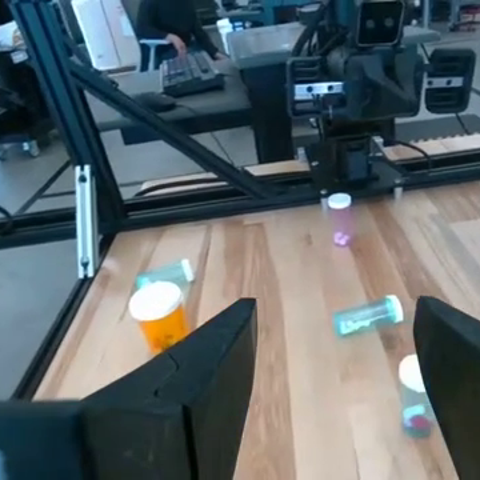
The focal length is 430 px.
In the photo, the white cap located at (156,299) appears, relative to the pink bottle, more to the left.
Sliding the pink bottle over to the white cap located at (156,299) would move it in the image in this vertical direction: down.
